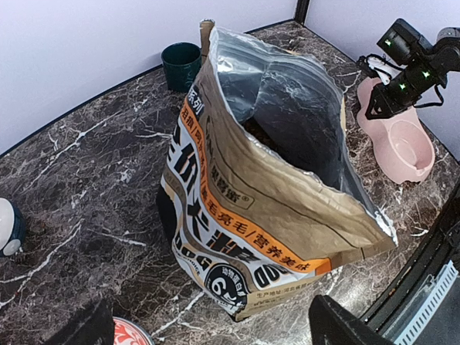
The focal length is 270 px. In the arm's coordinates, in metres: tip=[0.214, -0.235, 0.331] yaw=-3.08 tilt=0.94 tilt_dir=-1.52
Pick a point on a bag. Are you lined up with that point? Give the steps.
Bag: pixel (258, 221)
Going straight down, the gripper lands at: (209, 313)
Offset right in the image ≈ 0.032 m
Offset up in the image ≈ 0.058 m
Image right, in the arm's axes = (cos(yaw), sin(yaw)) = (cos(-3.08), sin(-3.08)) = (-0.998, -0.062)
Image up, in the arm's axes = (-sin(yaw), cos(yaw)) = (0.062, -0.998)
Move = offset right × image right + offset up × image up = 0.032 × (-0.998, -0.062) + 0.058 × (0.062, -0.998) = (-0.028, -0.060) m
Target = tip + move = (0.214, -0.235) + (-0.028, -0.060) = (0.186, -0.295) m
Distance to move = √((-0.028)² + (-0.060)²) = 0.066 m
Lined up (within 0.02 m)? 0.066 ≥ 0.02, so no
